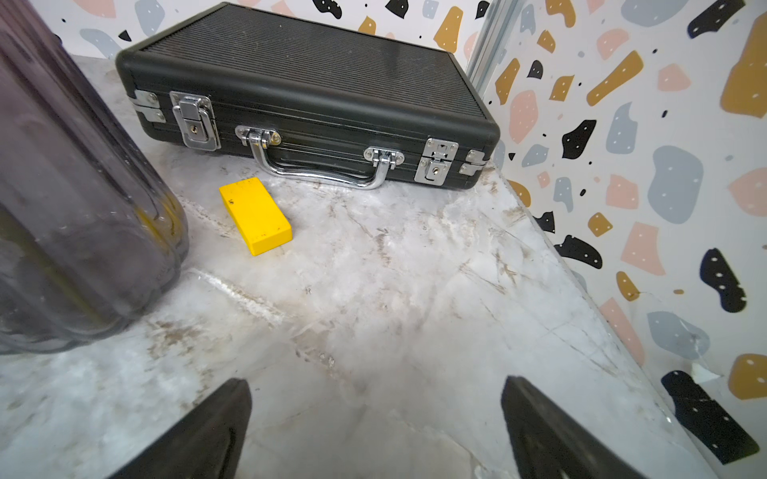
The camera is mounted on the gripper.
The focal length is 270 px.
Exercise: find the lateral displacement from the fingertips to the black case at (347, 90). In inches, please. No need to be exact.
1in to the left

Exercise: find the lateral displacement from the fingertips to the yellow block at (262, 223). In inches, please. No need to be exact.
3in to the left

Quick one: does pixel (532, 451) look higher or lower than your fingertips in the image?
lower

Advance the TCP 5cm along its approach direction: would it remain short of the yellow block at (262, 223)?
yes

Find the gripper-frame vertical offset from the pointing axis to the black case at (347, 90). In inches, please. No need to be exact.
4in up

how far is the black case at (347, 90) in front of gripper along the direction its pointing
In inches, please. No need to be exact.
7in

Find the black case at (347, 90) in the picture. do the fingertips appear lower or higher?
lower

